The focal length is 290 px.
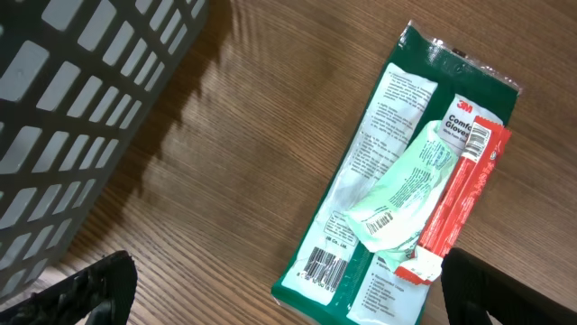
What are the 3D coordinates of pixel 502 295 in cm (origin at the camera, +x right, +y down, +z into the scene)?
(5.0, 3.1, 6.9)

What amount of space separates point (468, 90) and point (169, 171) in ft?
1.003

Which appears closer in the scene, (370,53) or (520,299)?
(520,299)

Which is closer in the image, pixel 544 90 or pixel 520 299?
pixel 520 299

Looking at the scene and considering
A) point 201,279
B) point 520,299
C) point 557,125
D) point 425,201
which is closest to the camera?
point 520,299

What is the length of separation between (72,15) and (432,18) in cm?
31.3

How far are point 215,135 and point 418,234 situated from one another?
0.204 m

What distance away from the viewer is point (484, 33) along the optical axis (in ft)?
1.003

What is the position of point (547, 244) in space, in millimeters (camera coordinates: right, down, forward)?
(263, 82, 295)

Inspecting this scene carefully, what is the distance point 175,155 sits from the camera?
285 mm

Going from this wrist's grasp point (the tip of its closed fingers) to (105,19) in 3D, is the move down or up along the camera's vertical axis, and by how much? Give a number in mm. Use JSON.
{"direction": "up", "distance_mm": 114}

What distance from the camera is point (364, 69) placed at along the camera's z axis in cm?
29.8

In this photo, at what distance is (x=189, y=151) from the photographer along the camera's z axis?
0.286 metres

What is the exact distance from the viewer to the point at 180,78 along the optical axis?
0.290m

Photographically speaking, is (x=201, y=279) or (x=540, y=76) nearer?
(x=201, y=279)

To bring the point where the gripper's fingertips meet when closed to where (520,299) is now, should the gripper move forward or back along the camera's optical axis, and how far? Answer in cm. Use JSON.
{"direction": "back", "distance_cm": 3.0}

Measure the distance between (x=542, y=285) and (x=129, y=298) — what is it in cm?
37.5

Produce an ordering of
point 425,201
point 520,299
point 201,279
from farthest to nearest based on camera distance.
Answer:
point 201,279
point 425,201
point 520,299

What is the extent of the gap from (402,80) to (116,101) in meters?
0.253

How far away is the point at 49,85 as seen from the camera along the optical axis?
0.151 m

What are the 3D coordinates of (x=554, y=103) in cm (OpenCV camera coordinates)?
(27.8, -6.3, 30.4)

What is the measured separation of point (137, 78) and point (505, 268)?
38.4 cm

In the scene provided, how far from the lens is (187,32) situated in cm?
26.6

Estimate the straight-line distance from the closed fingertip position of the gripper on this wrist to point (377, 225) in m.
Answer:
0.171

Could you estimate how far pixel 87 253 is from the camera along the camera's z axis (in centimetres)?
27.7

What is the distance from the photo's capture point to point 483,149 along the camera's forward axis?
0.240m

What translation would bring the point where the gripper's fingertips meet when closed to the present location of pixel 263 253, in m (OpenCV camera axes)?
(-0.025, 0.053, 0.188)
